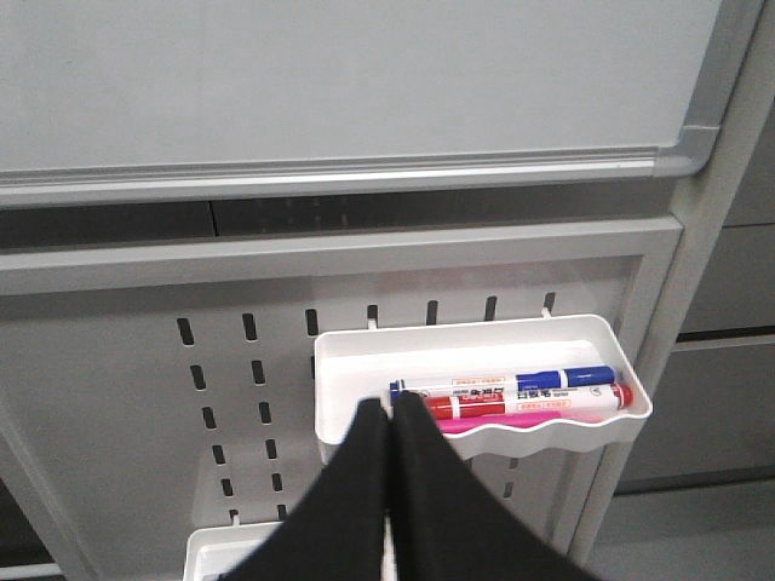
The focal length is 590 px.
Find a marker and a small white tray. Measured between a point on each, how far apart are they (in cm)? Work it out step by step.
Marker: pixel (482, 384), depth: about 37.3 cm
Small white tray: pixel (356, 362), depth: about 38.4 cm
Gap in the image plane: about 8.1 cm
Depth gap = 38.4 - 37.3 = 1.1 cm
Distance = sqrt(gap in the image plane^2 + depth gap^2) = sqrt(8.1^2 + 1.1^2) = 8.2 cm
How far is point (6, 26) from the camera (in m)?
0.26
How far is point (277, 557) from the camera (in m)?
0.07
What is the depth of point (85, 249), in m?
0.33
